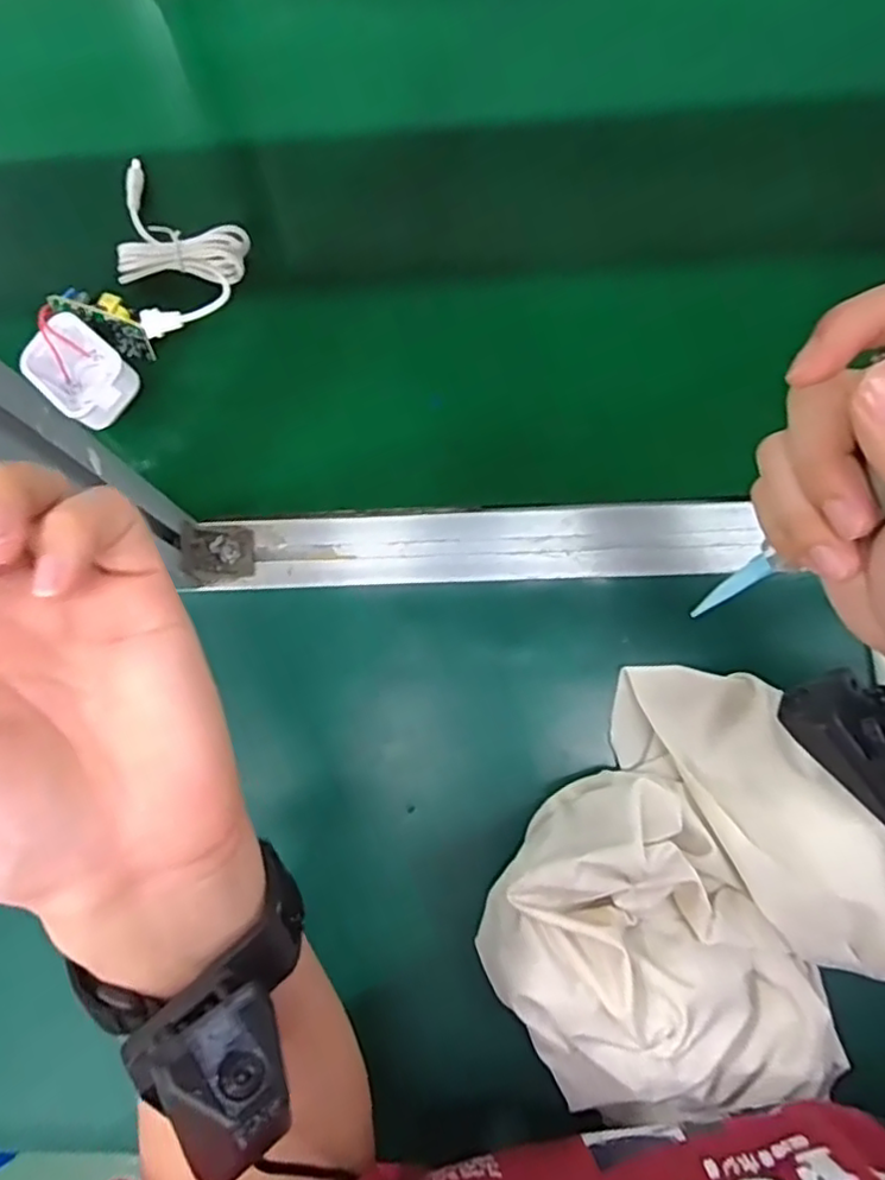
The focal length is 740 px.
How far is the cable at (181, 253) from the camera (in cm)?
45.0
